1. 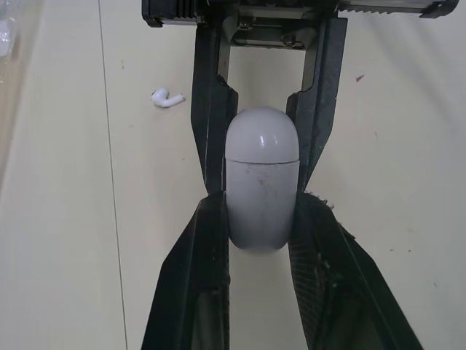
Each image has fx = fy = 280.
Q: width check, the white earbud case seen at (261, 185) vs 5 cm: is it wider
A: No.
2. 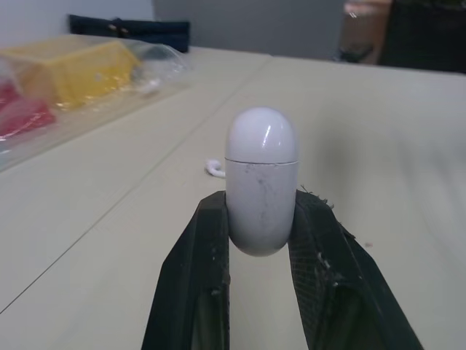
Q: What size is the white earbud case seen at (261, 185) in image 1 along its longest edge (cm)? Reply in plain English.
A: End to end, the white earbud case seen at (261, 185) in image 1 spans about 4.1 cm.
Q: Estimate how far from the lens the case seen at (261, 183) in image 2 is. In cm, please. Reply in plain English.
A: The range from the camera to the case seen at (261, 183) in image 2 is 7.4 cm.
